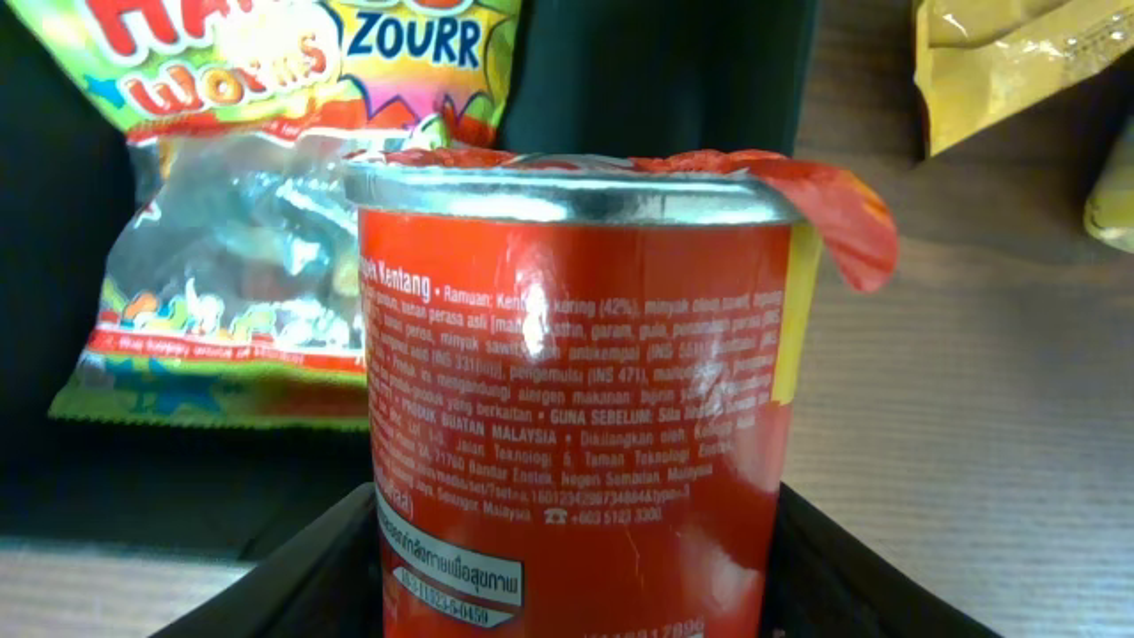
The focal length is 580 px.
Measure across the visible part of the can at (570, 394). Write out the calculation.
Physical size ≈ 5.3 cm
Endpoints: (369, 394), (792, 394)
Size in the image = 792 - 369 = 423 px
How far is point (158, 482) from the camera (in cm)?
15.8
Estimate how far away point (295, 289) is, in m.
0.17
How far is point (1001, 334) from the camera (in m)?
0.22
